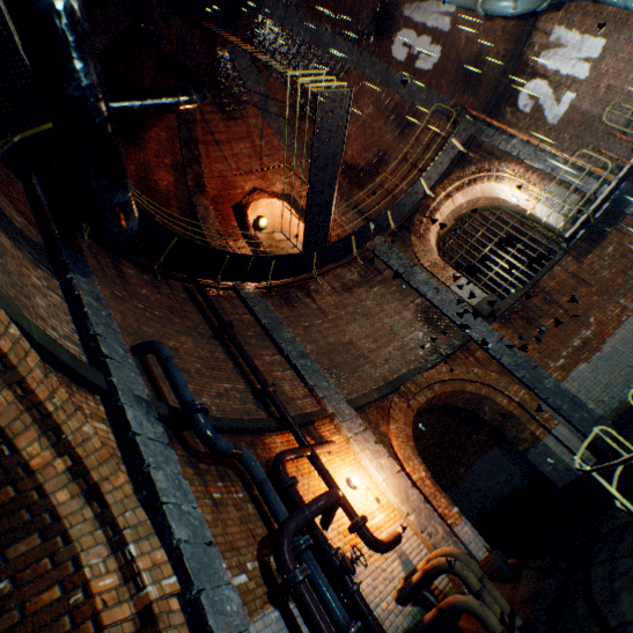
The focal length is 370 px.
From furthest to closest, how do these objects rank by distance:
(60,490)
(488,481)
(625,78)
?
(488,481) > (625,78) > (60,490)

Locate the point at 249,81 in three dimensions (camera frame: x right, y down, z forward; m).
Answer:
(-2.50, -8.87, 14.33)

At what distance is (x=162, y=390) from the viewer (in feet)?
18.4

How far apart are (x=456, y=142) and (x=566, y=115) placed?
3.24 m

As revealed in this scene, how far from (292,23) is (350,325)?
451 inches

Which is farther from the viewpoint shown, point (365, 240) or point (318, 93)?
point (365, 240)

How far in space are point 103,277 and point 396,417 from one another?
7133 millimetres

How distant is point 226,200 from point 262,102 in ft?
14.2

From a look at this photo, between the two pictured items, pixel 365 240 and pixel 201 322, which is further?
pixel 365 240

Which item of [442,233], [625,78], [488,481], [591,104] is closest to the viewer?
[625,78]

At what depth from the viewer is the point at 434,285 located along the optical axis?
12261 mm

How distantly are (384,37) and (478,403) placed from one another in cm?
1348

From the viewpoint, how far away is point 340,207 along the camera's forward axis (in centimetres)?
1361

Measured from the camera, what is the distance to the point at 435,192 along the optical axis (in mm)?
13664

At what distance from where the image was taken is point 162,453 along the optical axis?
3928 mm

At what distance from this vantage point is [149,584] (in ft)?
8.14

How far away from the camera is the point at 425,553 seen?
677cm

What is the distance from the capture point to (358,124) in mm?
15113

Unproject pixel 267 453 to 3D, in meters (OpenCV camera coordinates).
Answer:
(-0.85, 2.43, 6.56)

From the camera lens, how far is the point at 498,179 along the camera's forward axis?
1254 cm

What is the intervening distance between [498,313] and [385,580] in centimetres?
833

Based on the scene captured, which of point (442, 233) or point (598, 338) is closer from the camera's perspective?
point (598, 338)

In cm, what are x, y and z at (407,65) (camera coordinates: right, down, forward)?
(347, -941, 1398)
